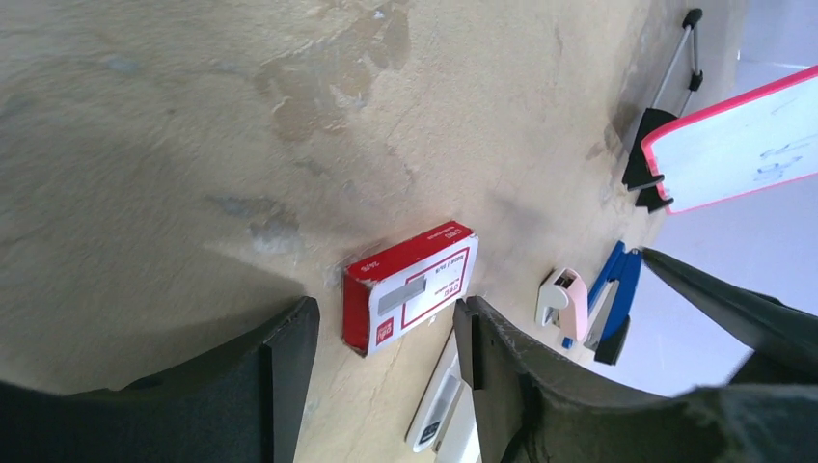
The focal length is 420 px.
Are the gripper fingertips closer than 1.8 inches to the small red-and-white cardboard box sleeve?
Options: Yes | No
Yes

